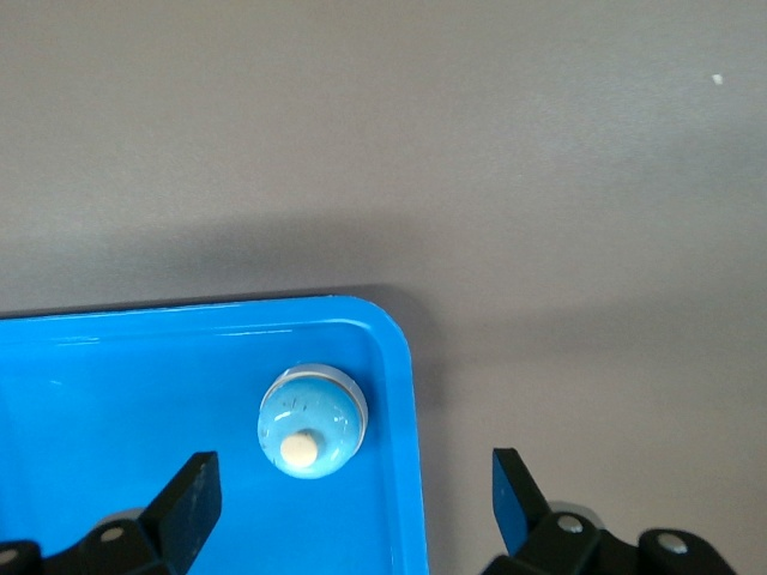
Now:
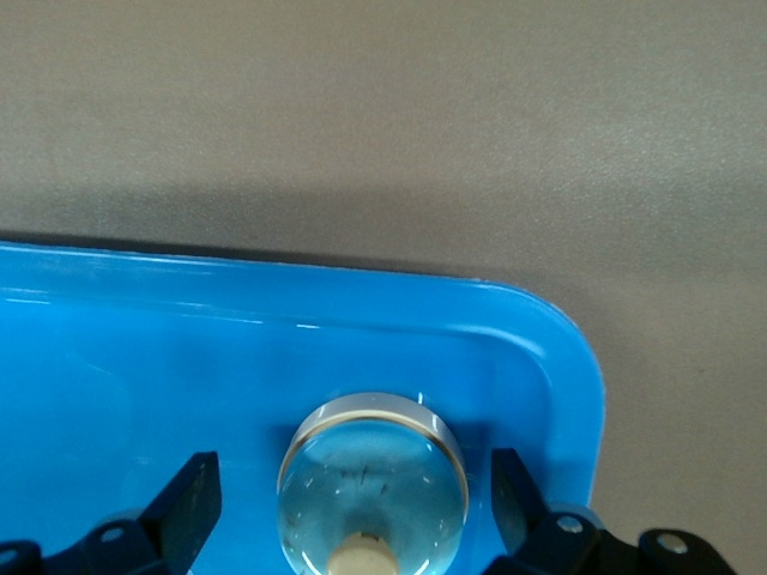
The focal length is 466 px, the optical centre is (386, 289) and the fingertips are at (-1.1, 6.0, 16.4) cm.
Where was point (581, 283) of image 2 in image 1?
[406, 285]
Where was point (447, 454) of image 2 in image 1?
[342, 387]
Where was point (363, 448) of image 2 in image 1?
[294, 391]
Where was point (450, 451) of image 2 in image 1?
[344, 385]
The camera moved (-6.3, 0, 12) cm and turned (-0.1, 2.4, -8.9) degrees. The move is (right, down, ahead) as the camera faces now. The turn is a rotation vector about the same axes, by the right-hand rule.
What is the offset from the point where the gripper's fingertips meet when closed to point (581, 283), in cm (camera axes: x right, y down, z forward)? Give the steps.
Same point in image 1: (406, 285)
Lens distortion: small
Corrected for the turn = (406, 285) rotated by (0.1, -2.4, 8.9) degrees = (387, 286)
Parallax in x = 387 − 581 = -194 px
Pixels from centre = 387 − 386 = 1 px
Depth = (focal length × move right − pixels from centre × move ahead) ÷ parallax = (466 × (-6.3) − 1 × 12) ÷ (-194) = (-2935.8 − 12) ÷ (-194) = -2947.8 ÷ (-194) = 15.2 cm
Right of the camera = (x − centre x) × depth ÷ focal length = (581 − 386) × 15.2 ÷ 466 = 6.4 cm
Down from the camera = (y − centre y) × depth ÷ focal length = (283 − 289) × 15.2 ÷ 466 = -0.2 cm
From the fingertips = (right, down, depth) − fingertips = (6.4, -0.2, 15.2) − (-1.1, 6.0, 16.4) = (7.5, -6.2, -1.2) cm
Would closing now pinch that exact spot? no
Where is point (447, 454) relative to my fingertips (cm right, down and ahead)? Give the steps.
Same point in image 1: (342, 387)
Lens distortion: small
Corrected for the turn = (342, 387) rotated by (0.1, -2.4, 8.9) degrees = (308, 377)
Parallax in x = 308 − 447 = -139 px
Pixels from centre = 308 − 386 = -78 px
Depth = (focal length × move right − pixels from centre × move ahead) ÷ parallax = (466 × (-6.3) − (-78) × 12) ÷ (-139) = (-2935.8 − (-936)) ÷ (-139) = -1999.8 ÷ (-139) = 14.4 cm
Right of the camera = (x − centre x) × depth ÷ focal length = (447 − 386) × 14.4 ÷ 466 = 1.9 cm
Down from the camera = (y − centre y) × depth ÷ focal length = (454 − 289) × 14.4 ÷ 466 = 5.1 cm
From the fingertips = (right, down, depth) − fingertips = (1.9, 5.1, 14.4) − (-1.1, 6.0, 16.4) = (3.0, -0.9, -2.0) cm
Would closing now pinch that exact spot? maybe
